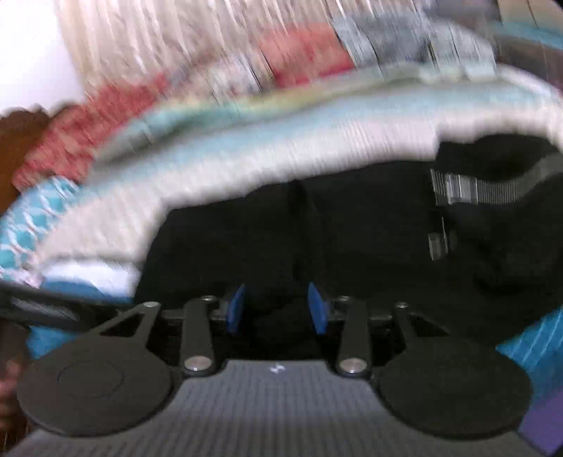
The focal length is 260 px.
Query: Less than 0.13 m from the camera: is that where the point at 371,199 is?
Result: no
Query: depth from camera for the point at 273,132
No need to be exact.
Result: approximately 0.50 m
